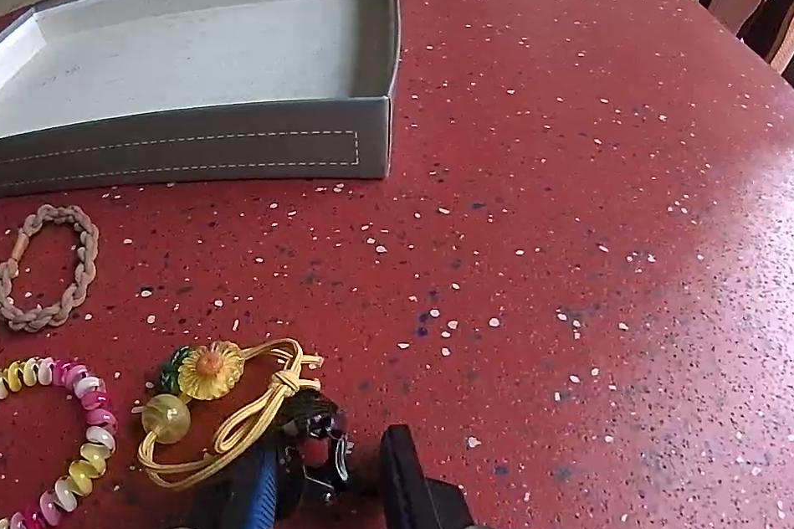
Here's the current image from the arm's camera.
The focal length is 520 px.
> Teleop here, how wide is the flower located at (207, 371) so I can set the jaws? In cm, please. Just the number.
1.9
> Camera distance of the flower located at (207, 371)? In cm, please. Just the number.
13.5
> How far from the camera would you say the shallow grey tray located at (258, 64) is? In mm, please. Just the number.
250
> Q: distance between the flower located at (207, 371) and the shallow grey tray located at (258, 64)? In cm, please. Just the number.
18.8
